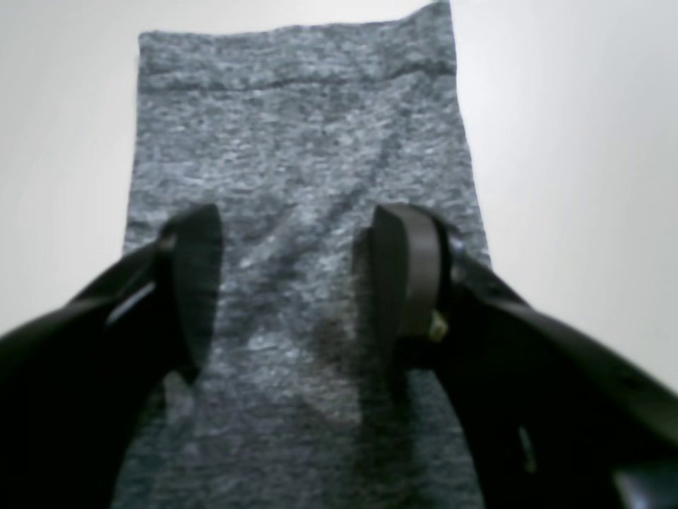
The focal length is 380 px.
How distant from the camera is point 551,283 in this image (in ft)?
0.381

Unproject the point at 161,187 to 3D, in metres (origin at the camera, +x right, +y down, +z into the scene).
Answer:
(-0.056, -0.021, 0.117)

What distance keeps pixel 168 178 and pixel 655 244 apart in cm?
14.7

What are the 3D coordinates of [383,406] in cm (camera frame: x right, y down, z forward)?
(1.2, 4.0, 10.3)

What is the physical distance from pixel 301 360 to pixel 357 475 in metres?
0.034

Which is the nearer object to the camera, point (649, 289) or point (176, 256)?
point (176, 256)

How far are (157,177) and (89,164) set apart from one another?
0.070ft

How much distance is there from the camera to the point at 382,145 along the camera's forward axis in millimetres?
124

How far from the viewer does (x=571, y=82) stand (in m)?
0.127

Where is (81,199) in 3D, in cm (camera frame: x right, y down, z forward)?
(-7.9, -1.7, 11.2)

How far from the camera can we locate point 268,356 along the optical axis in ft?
0.338

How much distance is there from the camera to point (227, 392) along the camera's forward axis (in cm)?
9.9

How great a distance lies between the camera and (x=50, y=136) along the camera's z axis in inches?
4.50

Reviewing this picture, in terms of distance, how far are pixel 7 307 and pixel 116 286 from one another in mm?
62

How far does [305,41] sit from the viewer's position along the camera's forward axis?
0.128m

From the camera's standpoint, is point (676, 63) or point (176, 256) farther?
point (676, 63)

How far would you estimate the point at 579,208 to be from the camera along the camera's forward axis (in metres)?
0.119

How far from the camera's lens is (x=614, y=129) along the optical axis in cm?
12.4

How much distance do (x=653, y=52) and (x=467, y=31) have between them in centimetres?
5.9

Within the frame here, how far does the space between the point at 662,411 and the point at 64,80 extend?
0.166 m

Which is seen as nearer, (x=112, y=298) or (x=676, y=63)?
(x=112, y=298)
